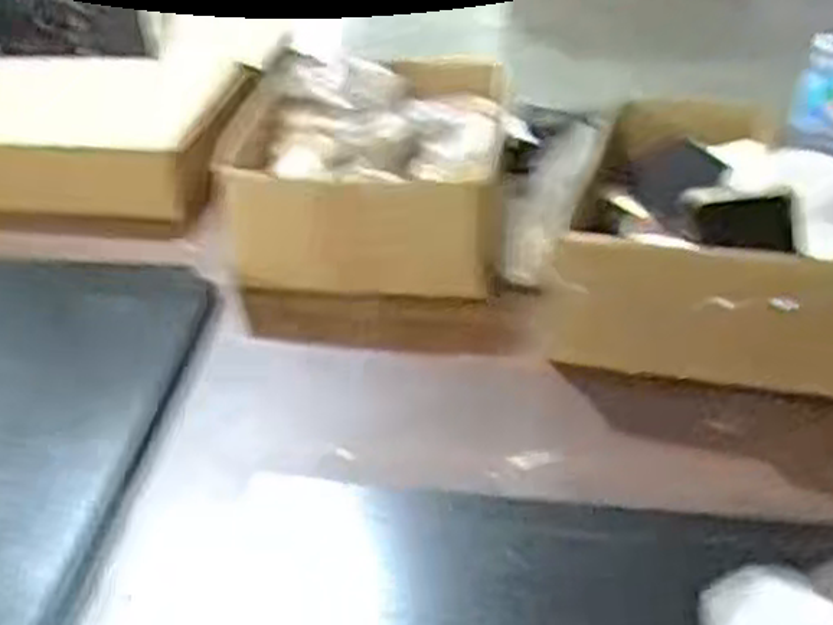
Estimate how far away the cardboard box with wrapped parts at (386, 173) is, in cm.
112.0
